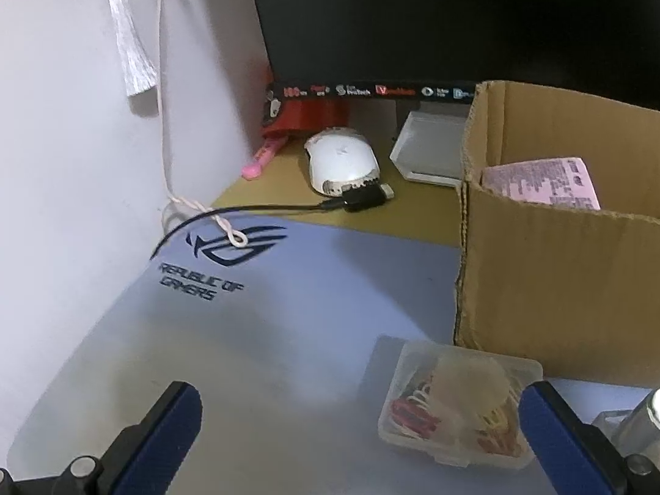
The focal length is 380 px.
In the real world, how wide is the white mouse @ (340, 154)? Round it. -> 0.06m.
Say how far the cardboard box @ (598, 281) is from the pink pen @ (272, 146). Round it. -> 0.38m.
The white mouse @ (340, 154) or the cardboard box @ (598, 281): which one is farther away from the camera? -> The white mouse.
